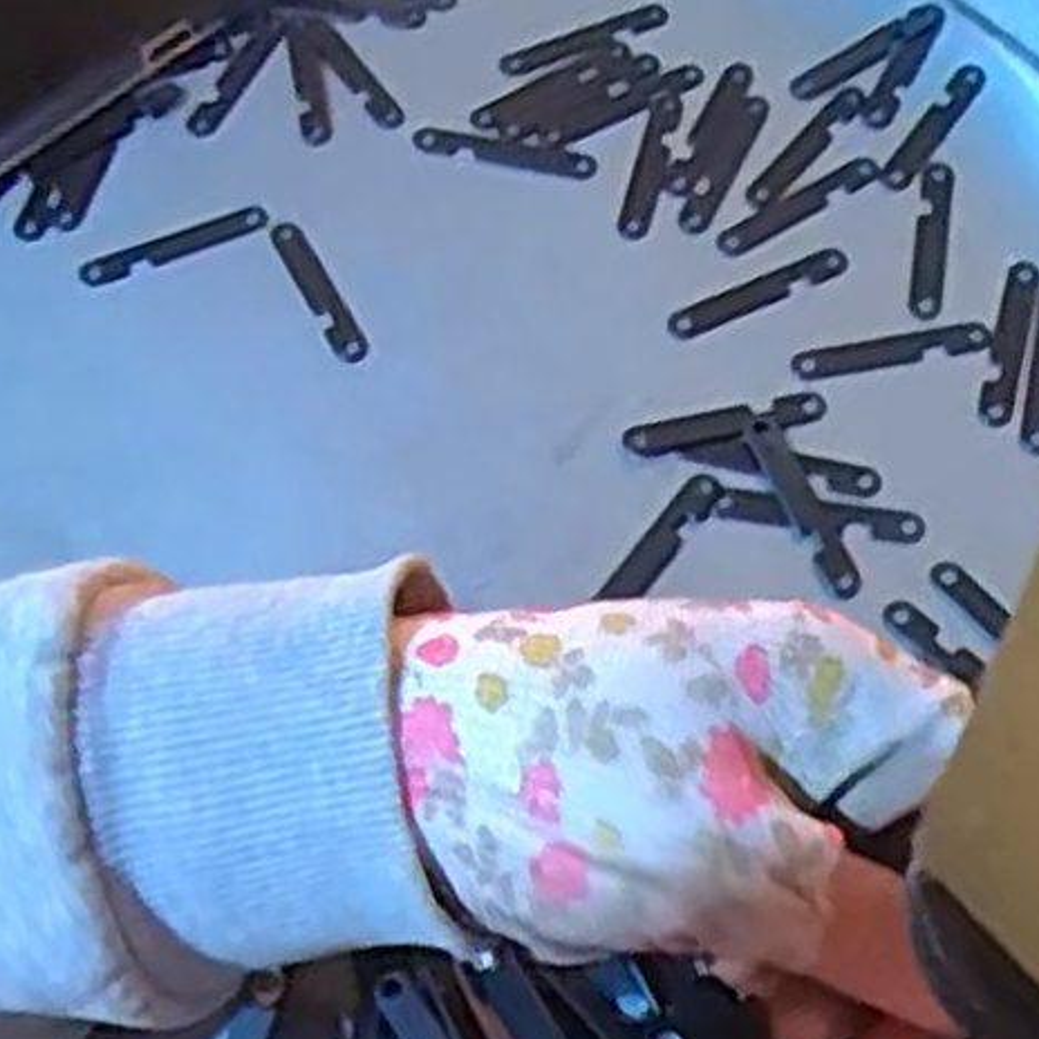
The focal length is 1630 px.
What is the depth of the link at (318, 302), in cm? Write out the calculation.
Opposite edges: (280, 223), (359, 362)
Real size ≈ 4.3 cm
Size in the image = √((359 - 280)² + (362 - 223)²) = 160 px
Depth = focal length · real size / size in the image = 1630 · 4.3 / 160 = 43.8 cm
